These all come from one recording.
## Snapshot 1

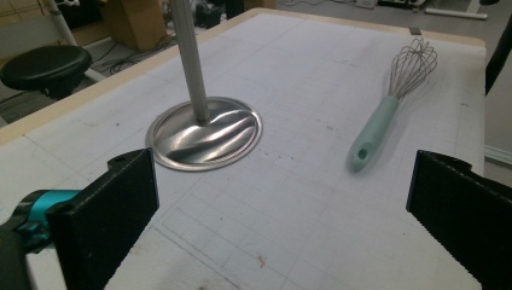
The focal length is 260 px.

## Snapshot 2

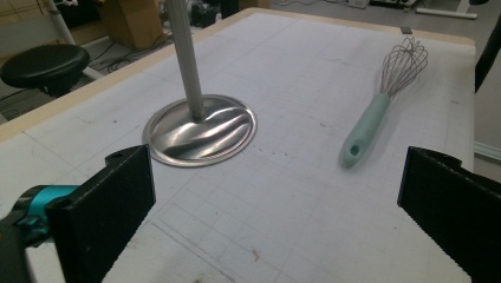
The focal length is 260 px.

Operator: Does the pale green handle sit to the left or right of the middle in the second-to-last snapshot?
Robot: Right
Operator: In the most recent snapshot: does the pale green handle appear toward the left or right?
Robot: Right
